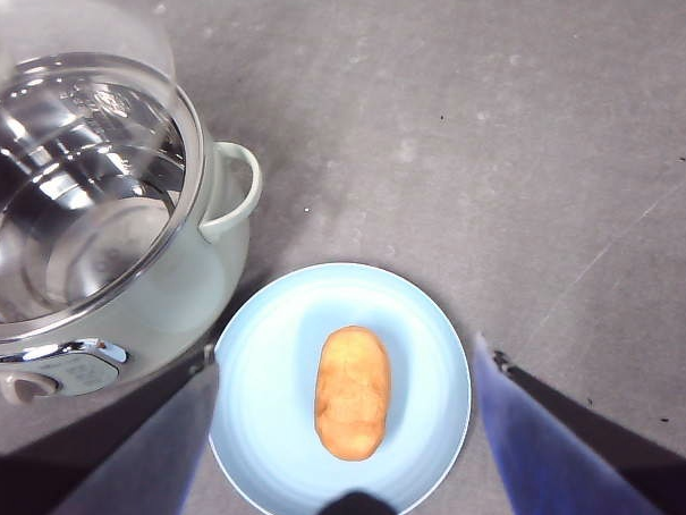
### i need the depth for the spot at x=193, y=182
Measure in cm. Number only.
35.1

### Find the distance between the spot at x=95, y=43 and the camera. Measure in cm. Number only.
61.2

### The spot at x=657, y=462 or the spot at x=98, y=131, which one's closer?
spot at x=657, y=462

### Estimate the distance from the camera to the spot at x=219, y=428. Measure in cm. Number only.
38.5

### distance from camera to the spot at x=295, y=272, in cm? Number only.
42.6

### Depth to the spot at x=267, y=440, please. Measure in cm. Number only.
38.6

